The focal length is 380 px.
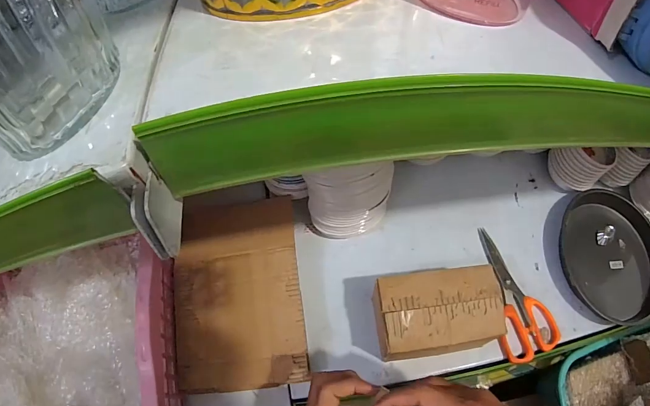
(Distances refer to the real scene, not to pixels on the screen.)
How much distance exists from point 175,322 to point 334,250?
8.83 inches

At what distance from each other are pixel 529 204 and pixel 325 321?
0.345m

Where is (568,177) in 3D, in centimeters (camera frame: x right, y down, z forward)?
(37.3, -5.2, 49.3)

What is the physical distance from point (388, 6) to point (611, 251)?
0.527 metres

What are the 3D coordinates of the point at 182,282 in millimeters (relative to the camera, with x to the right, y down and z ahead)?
(-182, 94, 443)

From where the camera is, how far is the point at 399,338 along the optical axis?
0.347 m

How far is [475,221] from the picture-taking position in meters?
0.495

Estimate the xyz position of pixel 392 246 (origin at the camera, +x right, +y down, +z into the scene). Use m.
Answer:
(0.088, 0.058, 0.489)

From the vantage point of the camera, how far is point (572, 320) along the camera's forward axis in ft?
1.357

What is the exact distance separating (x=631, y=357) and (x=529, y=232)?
29.3 centimetres

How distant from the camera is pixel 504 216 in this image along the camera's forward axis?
1.629 feet

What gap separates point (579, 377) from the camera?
43.6cm

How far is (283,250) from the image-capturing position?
0.453 metres

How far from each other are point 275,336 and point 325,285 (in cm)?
9.4

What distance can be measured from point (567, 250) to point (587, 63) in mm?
414

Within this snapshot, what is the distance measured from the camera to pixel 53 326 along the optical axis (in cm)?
38.9

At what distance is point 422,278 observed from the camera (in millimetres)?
372

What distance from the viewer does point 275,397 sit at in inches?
15.88
